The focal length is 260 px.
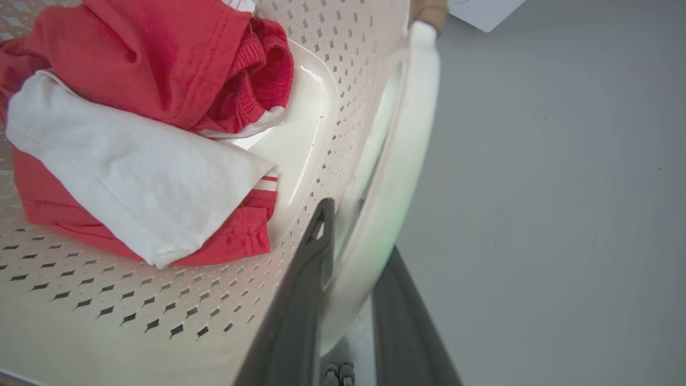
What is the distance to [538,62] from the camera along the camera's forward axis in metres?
0.440

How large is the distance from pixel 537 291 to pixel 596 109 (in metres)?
0.349

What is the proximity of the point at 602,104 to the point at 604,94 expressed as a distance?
0.057ft

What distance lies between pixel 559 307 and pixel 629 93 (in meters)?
0.417

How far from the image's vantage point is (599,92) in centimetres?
45.3

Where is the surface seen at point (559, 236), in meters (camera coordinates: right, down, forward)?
(0.406, 0.085, 0.476)

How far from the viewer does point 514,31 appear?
1.416 feet

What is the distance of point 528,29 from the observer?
43.5cm

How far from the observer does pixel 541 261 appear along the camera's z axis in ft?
1.556

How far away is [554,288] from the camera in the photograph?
0.478 m

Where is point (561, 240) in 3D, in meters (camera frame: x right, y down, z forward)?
(0.409, 0.092, 0.476)

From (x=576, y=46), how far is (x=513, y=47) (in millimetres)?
132

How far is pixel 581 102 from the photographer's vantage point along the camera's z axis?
0.455m

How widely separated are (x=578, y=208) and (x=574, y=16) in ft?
1.138

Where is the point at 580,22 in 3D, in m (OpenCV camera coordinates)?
(0.430, -0.302, 0.447)

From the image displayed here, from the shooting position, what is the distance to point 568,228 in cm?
47.7

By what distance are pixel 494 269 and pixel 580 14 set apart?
0.485 m

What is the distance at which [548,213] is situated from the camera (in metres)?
0.477
